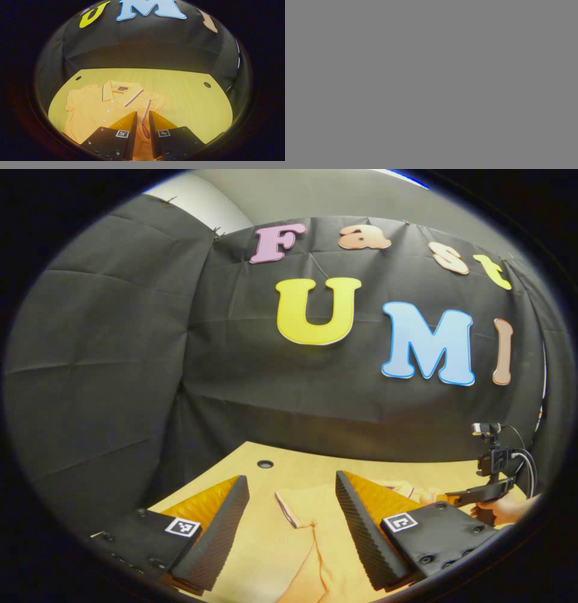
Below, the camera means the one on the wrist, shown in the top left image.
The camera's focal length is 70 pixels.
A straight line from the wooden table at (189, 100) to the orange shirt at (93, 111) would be 34 cm long.
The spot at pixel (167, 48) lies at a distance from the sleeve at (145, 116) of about 35 cm.
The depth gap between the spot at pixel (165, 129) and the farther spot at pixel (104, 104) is 14 cm.
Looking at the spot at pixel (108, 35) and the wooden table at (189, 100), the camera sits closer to the wooden table at (189, 100).
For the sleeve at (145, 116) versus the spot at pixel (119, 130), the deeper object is the sleeve at (145, 116).
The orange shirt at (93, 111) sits 18 cm from the camera.
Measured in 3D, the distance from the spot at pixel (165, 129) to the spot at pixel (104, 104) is 21 cm.
